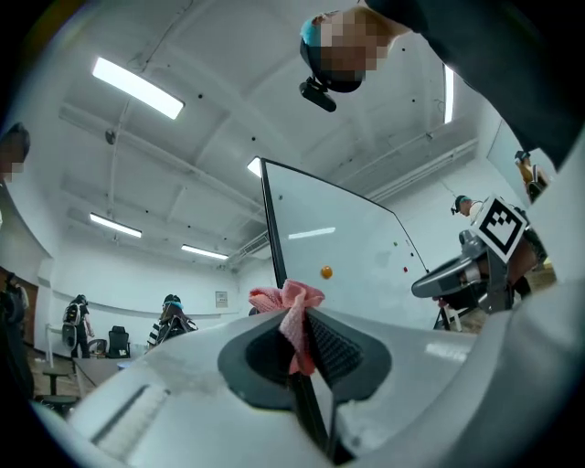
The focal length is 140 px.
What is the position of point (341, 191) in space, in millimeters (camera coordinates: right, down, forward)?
(235, -245, 673)

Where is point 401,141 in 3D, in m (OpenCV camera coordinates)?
(2.273, -2.102, 2.161)

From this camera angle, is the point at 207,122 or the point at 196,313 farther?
the point at 196,313

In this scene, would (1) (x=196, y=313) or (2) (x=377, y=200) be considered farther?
(1) (x=196, y=313)

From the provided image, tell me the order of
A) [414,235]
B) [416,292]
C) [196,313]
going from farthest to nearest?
[196,313] > [414,235] > [416,292]

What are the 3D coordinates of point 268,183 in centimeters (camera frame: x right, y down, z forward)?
(-8.6, -17.5, 41.1)

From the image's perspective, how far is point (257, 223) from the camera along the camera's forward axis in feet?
11.067

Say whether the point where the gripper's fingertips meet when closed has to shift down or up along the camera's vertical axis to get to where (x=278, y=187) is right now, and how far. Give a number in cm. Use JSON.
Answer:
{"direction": "up", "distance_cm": 21.7}

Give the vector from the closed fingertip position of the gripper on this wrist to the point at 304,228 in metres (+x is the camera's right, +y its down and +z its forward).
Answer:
(0.017, -0.083, 0.270)

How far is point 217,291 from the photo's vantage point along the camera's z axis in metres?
3.874

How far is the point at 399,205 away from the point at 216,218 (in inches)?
159.47

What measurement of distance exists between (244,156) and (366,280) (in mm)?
2553

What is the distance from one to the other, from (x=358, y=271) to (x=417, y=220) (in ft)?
9.404

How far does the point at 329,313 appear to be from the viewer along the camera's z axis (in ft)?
0.308

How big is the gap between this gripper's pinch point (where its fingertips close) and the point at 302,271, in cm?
19.0

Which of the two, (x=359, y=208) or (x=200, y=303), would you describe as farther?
(x=200, y=303)

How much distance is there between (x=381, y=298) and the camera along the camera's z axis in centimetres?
39.3

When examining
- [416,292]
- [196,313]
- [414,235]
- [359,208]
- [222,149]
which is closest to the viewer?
[416,292]

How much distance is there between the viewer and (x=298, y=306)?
10.2 cm

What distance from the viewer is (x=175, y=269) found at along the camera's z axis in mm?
3157

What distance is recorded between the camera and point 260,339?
2.71 inches

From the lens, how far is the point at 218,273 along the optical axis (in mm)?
4121

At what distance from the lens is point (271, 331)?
0.077 meters

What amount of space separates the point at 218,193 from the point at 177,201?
92.0 centimetres

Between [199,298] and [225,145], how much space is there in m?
3.964

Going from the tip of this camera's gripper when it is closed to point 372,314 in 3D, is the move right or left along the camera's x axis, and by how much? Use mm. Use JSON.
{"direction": "right", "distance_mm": 208}

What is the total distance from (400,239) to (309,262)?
0.833 metres
